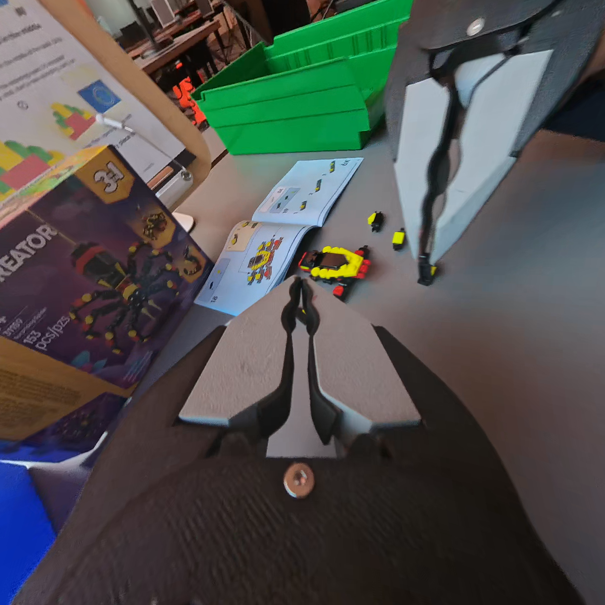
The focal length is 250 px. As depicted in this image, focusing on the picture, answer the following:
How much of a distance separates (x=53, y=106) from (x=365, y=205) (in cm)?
31.8

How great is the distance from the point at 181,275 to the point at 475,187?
0.814ft

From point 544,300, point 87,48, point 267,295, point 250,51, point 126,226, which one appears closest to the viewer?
point 267,295

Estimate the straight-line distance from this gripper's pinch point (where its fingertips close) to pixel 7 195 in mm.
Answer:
271

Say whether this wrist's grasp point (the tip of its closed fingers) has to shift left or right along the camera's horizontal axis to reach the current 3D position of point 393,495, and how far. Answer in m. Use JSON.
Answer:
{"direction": "right", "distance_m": 0.017}

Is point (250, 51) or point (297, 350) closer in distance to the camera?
point (297, 350)

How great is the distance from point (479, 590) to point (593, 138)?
0.32 m

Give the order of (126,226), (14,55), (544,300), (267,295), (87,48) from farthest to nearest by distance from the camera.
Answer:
(87,48) → (14,55) → (126,226) → (544,300) → (267,295)

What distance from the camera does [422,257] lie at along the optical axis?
16.7 cm

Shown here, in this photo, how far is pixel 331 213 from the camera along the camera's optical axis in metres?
0.29

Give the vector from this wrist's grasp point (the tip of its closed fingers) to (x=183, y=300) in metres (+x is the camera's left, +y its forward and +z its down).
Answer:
(0.122, 0.110, 0.013)

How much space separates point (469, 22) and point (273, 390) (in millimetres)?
190

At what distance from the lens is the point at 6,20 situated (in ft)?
0.74

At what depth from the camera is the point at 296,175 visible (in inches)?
14.08

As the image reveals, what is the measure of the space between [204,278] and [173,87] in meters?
2.03

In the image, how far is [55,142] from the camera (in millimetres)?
240

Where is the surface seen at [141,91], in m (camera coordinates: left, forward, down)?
(0.184, 0.290, -0.241)

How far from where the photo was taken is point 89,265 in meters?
0.19

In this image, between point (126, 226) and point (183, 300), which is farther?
point (183, 300)

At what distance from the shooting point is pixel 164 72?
5.066ft

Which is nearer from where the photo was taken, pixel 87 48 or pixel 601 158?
pixel 601 158

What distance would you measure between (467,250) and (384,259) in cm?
6.4

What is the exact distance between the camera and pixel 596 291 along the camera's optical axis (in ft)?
0.53

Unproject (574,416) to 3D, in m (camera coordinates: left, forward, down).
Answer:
(-0.142, 0.132, 0.059)

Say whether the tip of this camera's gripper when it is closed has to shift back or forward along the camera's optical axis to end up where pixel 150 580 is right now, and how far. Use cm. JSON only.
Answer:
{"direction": "back", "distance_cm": 11.4}

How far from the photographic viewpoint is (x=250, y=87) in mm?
338

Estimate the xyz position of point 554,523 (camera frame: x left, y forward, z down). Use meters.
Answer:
(-0.113, 0.114, 0.100)
